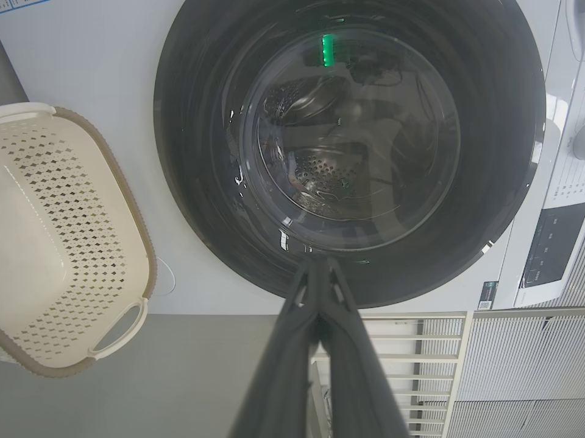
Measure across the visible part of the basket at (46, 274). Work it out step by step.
Physical size ≈ 29.7 cm
Edges: (46, 105), (46, 375)
Size in the image = 375 - 105 = 270 px
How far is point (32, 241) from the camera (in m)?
0.407
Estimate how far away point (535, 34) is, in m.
0.318
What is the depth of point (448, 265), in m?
0.426
